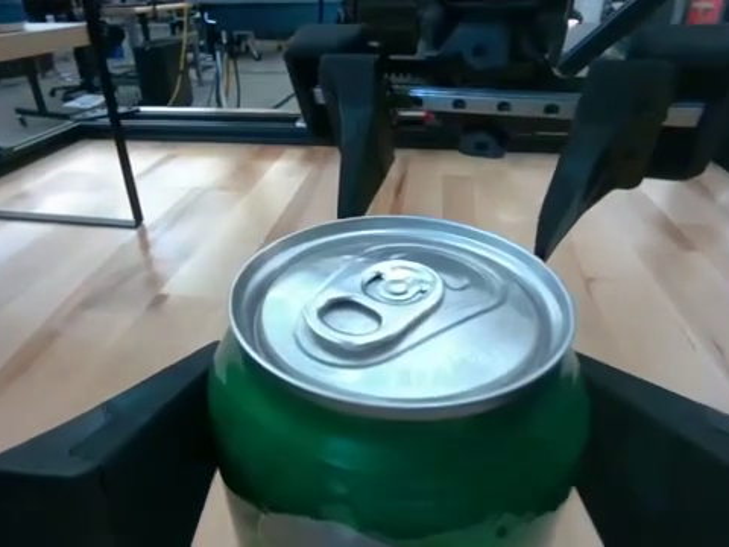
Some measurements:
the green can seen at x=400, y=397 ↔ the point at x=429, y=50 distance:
20cm
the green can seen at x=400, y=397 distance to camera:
7cm
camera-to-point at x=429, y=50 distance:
22cm
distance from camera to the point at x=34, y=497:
5cm
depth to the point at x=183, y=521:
8cm
